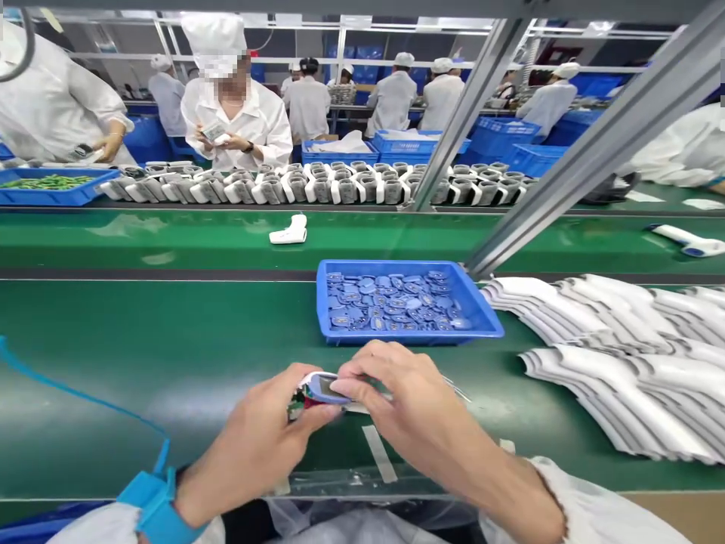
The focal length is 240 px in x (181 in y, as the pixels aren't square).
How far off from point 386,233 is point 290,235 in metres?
0.467

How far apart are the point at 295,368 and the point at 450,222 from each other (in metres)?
0.831

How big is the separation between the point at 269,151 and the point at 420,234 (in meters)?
0.806

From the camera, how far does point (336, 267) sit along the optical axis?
1.408 ft

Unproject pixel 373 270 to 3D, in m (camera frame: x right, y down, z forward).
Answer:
(0.017, -0.003, 0.466)

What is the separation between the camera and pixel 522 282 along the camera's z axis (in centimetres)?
46.0

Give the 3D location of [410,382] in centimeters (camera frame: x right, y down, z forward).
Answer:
(3.4, 10.8, 18.7)

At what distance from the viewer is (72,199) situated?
505mm

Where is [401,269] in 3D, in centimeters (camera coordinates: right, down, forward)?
(7.1, -0.6, 48.0)

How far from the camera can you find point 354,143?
5.691ft

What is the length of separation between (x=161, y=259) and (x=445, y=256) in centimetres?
149.4

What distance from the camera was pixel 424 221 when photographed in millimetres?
824

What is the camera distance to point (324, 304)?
1.124 ft

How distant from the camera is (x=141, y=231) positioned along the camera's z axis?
1.058 metres

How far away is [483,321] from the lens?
1.281ft

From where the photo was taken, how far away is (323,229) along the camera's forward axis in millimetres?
841
